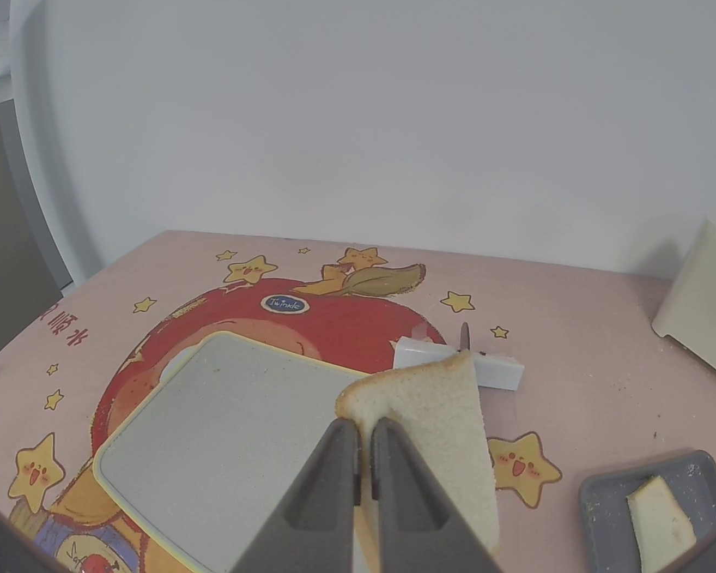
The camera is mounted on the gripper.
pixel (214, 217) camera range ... 53.5 centimetres
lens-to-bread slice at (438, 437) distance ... 8.9 centimetres
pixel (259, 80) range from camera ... 36.4 centimetres
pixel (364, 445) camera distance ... 8.1 centimetres
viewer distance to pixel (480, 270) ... 39.8 centimetres
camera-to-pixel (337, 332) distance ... 30.8 centimetres
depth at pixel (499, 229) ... 40.1 centimetres
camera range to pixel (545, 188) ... 34.7 centimetres
